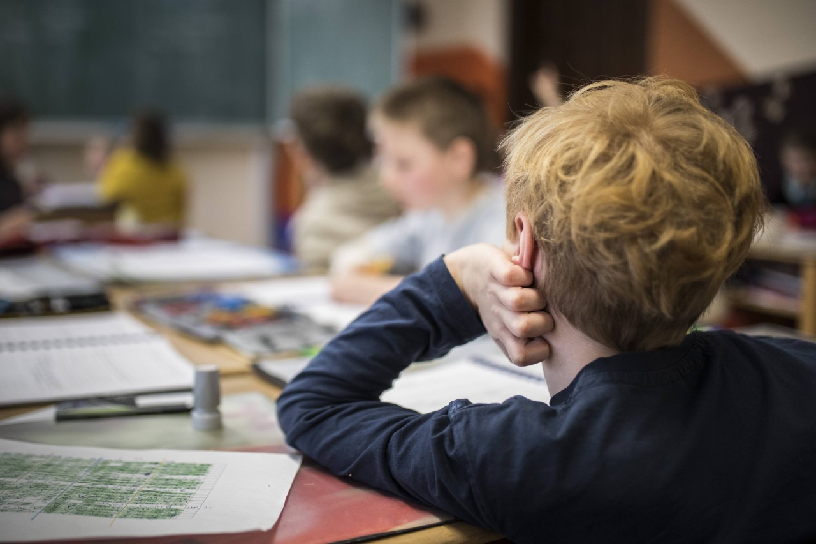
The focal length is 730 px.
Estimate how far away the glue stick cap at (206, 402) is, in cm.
82.8
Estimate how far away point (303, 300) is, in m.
1.588
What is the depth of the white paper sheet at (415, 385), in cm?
95.1
